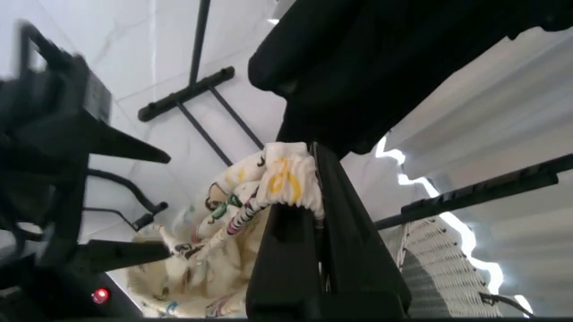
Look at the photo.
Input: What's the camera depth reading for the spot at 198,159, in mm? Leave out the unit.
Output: 994
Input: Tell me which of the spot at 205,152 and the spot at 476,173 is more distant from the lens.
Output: spot at 476,173
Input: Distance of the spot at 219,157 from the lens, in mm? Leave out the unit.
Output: 1025
